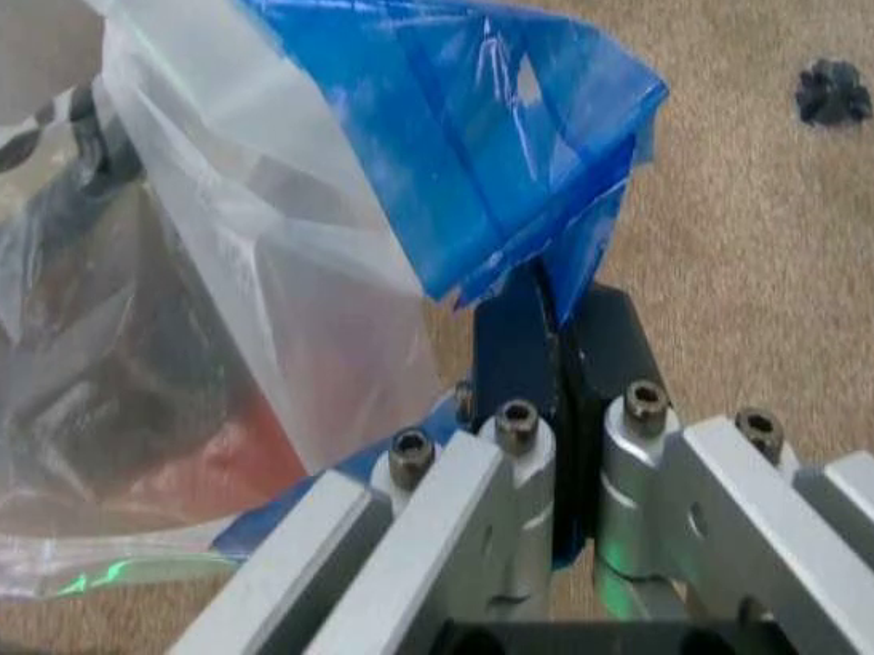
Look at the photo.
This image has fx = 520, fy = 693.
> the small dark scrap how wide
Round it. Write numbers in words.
six centimetres
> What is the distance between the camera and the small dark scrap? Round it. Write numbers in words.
forty-two centimetres
